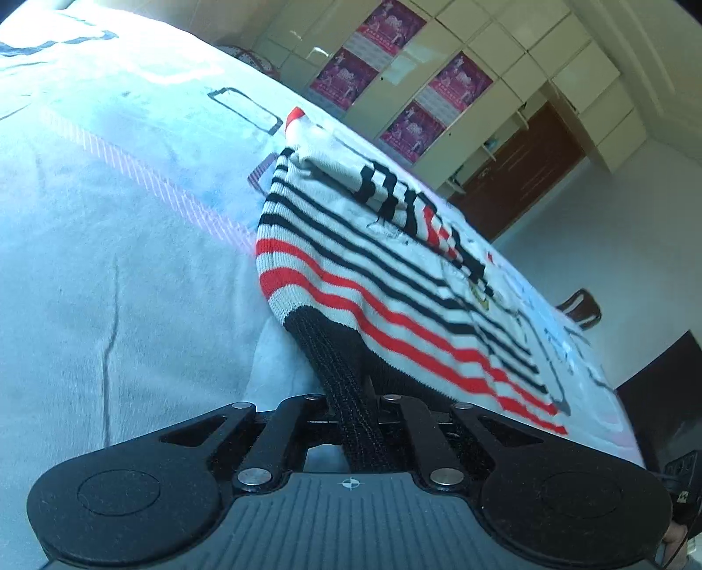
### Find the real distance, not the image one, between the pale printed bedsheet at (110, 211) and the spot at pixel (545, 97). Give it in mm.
3686 mm

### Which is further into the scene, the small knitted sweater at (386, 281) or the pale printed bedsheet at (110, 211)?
the small knitted sweater

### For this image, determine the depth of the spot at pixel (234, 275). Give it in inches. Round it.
7 in

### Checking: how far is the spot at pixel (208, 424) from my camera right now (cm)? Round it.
8 cm

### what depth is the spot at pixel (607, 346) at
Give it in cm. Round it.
205 cm

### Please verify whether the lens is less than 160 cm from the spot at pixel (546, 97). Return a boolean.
false

